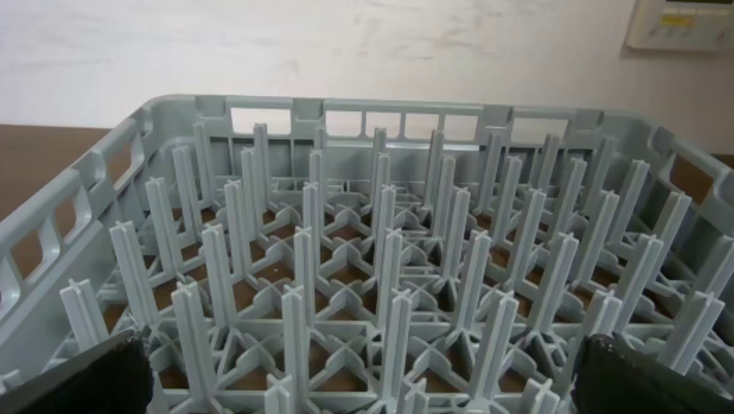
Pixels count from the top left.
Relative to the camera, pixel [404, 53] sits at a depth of 22.4 in.
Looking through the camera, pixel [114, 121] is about 23.9 in away.
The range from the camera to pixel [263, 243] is 15.3 in.
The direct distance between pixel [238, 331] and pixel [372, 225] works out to 6.2 in.
